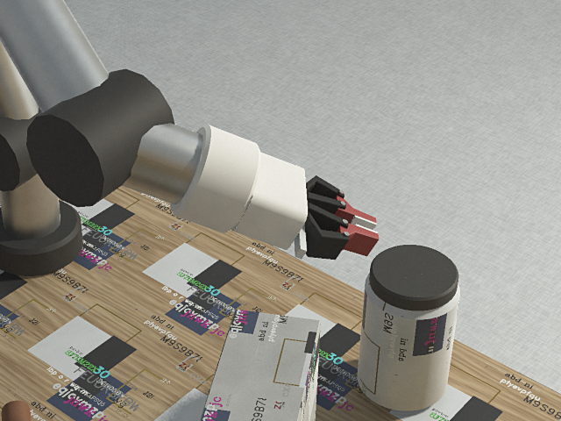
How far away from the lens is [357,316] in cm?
116.3

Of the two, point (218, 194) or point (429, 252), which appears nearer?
point (218, 194)

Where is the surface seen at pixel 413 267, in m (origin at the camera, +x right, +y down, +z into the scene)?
(0.115, 0.050, 1.011)

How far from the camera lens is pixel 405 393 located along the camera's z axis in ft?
3.405

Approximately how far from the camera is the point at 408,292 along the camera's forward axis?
984 millimetres

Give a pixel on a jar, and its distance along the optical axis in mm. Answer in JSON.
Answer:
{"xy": [408, 327], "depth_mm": 993}

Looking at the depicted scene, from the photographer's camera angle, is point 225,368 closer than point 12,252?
Yes

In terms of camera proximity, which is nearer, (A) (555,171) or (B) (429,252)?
(B) (429,252)

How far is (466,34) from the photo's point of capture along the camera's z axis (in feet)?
10.324

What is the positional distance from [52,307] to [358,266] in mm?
1230

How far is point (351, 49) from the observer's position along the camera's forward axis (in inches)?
120.65

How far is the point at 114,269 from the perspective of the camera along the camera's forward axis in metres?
1.213

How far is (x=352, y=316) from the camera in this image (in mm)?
1163

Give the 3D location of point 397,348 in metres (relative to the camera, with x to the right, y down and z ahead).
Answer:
(0.101, 0.119, 1.009)

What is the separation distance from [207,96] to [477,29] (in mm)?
808

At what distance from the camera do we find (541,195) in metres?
2.546

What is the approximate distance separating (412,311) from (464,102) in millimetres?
1933

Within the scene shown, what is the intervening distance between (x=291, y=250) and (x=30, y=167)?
1275 mm
